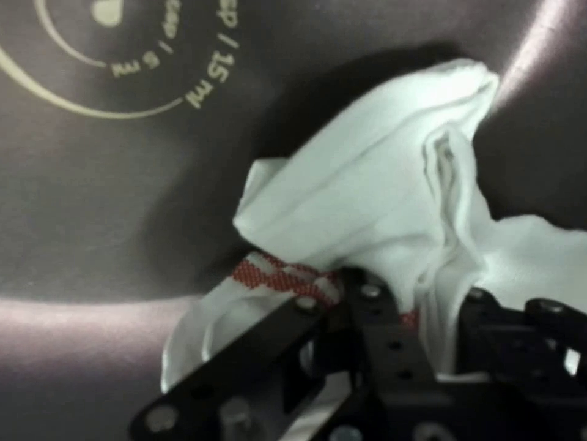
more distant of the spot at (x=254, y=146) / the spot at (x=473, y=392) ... The spot at (x=254, y=146).
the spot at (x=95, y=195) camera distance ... 14.9 centimeters.
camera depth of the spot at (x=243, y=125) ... 14.3 centimeters.
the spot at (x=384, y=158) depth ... 12.8 centimeters.
